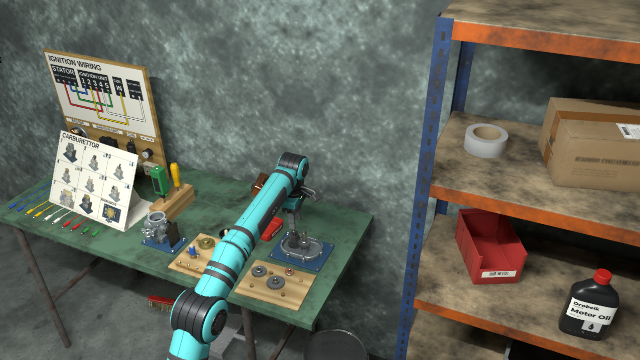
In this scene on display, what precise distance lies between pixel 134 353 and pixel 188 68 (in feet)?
4.729

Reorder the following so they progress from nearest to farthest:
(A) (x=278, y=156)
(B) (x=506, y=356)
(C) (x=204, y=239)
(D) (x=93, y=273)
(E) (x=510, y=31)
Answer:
(E) (x=510, y=31)
(B) (x=506, y=356)
(C) (x=204, y=239)
(A) (x=278, y=156)
(D) (x=93, y=273)

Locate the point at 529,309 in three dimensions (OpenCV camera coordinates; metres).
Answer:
(0.624, 0.386, 1.535)

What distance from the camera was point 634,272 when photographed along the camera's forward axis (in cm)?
166.0

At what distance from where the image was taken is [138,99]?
2.037m

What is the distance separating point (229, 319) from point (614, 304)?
1.887 meters

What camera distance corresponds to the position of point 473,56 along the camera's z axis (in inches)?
61.86

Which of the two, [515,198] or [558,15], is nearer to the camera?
[558,15]

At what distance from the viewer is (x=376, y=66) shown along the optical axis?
171.9 cm

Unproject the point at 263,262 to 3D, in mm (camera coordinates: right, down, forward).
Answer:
(-200, 291, 1821)

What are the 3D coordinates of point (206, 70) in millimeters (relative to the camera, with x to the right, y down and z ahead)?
(-445, -429, 2021)

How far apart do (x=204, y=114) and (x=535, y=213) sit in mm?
1390

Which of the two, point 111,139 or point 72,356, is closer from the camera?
point 111,139

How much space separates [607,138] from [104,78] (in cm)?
177.6

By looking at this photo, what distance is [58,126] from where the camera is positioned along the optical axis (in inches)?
102.13

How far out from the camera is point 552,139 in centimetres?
136.1

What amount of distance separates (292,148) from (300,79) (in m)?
0.304

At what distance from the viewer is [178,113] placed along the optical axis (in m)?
2.205

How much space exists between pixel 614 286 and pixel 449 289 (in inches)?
20.36

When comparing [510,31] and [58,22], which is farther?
[58,22]

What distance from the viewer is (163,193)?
6.439ft

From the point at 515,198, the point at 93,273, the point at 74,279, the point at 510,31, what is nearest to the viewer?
the point at 510,31

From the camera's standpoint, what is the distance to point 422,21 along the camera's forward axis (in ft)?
5.178
